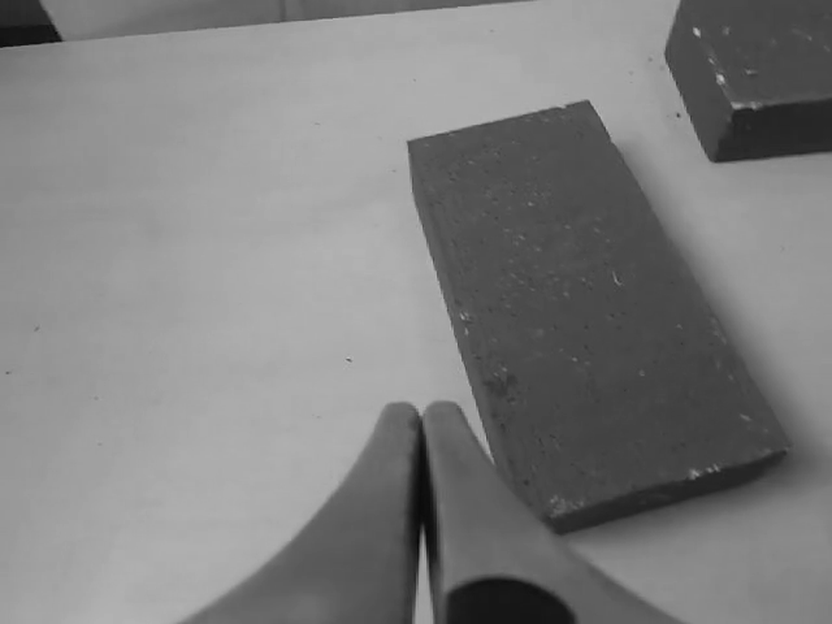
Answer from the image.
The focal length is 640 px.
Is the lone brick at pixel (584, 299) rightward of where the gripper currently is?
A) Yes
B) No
A)
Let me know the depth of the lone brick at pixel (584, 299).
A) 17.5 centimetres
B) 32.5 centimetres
B)
